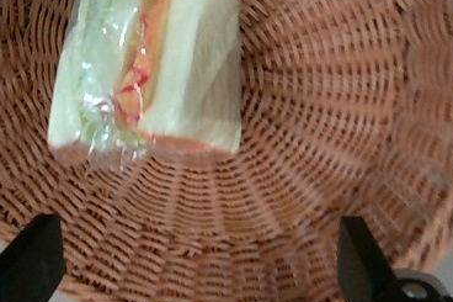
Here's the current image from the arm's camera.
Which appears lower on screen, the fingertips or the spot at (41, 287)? In the picture, the spot at (41, 287) appears lower than the fingertips.
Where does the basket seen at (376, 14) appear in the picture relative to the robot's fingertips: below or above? In the picture, the basket seen at (376, 14) is above the robot's fingertips.
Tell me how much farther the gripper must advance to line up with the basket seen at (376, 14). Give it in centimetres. The basket lies ahead of the gripper tips, along the gripper axis, by 8.3 cm.
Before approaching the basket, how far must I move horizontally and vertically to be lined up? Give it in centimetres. Relative to where the gripper currently aims, the basket lies 8.0 cm to the right and 7.6 cm up.
